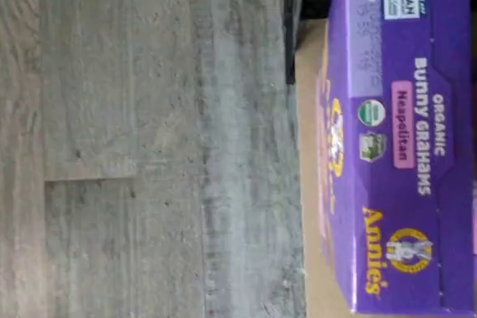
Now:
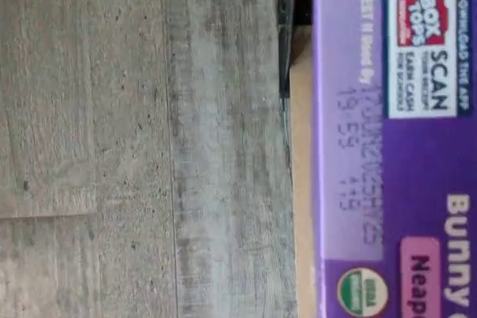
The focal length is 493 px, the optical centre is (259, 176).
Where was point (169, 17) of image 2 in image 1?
[197, 19]
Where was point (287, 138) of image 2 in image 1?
[292, 115]
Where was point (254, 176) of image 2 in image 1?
[265, 146]
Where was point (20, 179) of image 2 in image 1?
[73, 148]
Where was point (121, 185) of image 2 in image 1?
[156, 153]
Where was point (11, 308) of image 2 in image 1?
[63, 256]
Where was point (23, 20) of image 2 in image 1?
[78, 20]
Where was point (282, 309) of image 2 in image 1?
[289, 255]
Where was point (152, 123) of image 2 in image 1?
[182, 104]
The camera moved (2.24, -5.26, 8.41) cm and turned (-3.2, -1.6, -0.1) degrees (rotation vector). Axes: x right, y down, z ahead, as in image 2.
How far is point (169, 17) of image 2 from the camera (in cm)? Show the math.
Same point in image 1: (197, 19)
Lens distortion: small
Corrected for the turn = (197, 19) rotated by (3.2, 1.6, 0.1) degrees = (210, -11)
Shift in x = 210 − 169 = 41 px
Pixels from centre = 210 − 259 = -49 px
Depth = (focal length × move right − pixels from centre × move ahead) / shift = (493 × 2.24 − (-49) × 8.41) / 41 = (1104.32 − (-412.09)) / 41 = 1516.41 / 41 = 37.0 cm
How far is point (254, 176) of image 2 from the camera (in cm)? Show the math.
Same point in image 1: (265, 146)
Lens distortion: small
Corrected for the turn = (265, 146) rotated by (3.2, 1.6, 0.1) degrees = (279, 118)
Shift in y = 118 − 176 = -58 px
Pixels from centre = 118 − 176 = -58 px
Depth = (focal length × move down − pixels from centre × move ahead) / shift = (493 × (-5.26) − (-58) × 8.41) / (-58) = (-2593.18 − (-487.78)) / (-58) = -2105.4 / (-58) = 36.3 cm
